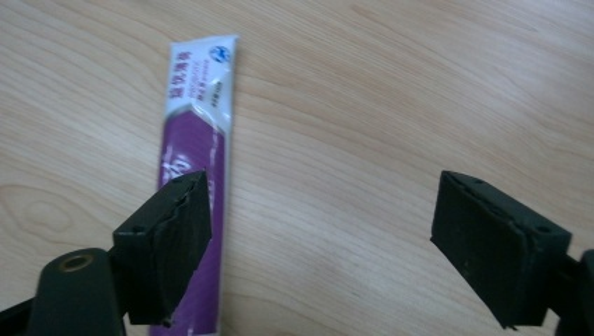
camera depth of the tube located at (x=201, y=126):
16.5 cm.
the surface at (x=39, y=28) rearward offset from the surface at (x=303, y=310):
4.6 cm.
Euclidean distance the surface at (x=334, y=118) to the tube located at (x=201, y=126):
8.3 cm.
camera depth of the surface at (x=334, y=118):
19.7 cm.
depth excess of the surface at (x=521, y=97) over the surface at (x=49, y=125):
4.5 cm.
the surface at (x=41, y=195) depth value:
16.0 cm.
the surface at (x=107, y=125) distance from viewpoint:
17.9 cm.
